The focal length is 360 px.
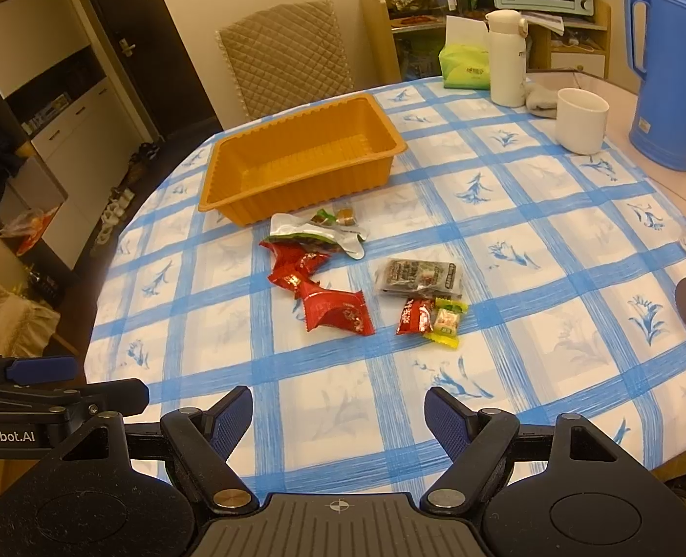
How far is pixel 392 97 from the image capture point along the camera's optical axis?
0.679 metres

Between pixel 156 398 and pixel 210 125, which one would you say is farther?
pixel 210 125

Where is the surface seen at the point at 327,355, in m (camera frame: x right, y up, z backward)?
(-0.015, -0.073, -0.340)

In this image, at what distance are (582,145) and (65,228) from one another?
2.528m

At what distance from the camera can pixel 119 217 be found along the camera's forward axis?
216.9cm

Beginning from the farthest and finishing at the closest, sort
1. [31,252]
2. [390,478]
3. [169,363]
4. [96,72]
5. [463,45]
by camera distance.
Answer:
[96,72] > [31,252] > [463,45] > [169,363] > [390,478]

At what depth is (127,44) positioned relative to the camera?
2.280 metres

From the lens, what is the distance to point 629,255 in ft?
1.066

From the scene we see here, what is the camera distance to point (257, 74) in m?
1.181

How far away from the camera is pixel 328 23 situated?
1.084m

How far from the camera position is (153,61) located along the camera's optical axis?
96.94 inches

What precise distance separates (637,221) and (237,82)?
130.3 centimetres

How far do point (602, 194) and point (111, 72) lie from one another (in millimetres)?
3442

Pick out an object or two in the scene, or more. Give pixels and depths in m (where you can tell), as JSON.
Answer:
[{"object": "red packet", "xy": [336, 311], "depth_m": 0.331}, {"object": "white-green pouch", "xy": [315, 234], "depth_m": 0.406}, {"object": "dark clear packet", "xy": [419, 275]}, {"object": "padded chair", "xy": [285, 55], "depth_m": 1.150}, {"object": "empty orange tray", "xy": [291, 196], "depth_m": 0.467}]

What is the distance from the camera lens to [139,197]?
2385mm

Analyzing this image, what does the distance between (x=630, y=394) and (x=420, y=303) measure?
0.721 feet

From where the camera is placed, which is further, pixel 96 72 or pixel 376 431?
pixel 96 72

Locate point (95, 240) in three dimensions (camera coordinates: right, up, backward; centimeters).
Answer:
(-165.3, 28.8, -203.8)
